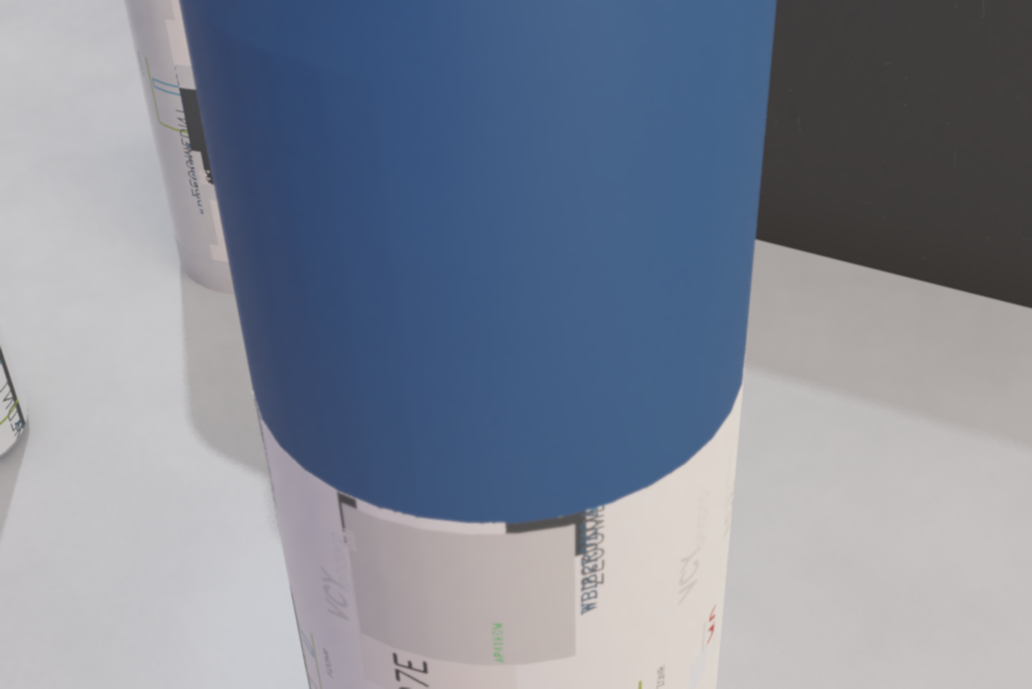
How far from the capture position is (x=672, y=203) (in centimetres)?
19.7

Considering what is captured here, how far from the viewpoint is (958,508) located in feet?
1.436

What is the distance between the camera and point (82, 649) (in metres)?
0.405

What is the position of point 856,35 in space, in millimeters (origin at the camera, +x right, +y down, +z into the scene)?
(115, -105, 486)

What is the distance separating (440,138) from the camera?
18.1 cm

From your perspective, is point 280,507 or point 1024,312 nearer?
point 280,507

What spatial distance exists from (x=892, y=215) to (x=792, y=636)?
0.184 meters

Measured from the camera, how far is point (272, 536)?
1.436 ft

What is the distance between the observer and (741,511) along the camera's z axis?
17.31 inches

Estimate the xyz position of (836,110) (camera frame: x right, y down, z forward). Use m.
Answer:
(0.113, -0.082, 0.506)

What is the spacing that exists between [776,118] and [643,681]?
304 mm

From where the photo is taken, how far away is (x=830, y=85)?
1.643 feet

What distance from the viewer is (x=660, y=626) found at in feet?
0.831

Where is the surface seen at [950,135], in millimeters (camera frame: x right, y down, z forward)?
(149, -71, 491)

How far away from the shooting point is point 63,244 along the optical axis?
566 millimetres

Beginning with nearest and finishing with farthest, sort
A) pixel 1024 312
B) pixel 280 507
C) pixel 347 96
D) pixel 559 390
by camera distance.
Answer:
pixel 347 96 < pixel 559 390 < pixel 280 507 < pixel 1024 312

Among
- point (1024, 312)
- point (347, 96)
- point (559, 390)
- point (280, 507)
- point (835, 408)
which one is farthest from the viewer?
point (1024, 312)

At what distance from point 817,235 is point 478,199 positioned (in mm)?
373

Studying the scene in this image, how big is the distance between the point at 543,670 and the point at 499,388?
0.064 metres

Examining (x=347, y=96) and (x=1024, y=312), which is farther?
(x=1024, y=312)

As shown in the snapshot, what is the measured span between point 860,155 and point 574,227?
13.55 inches

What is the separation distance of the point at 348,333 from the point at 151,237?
0.383m
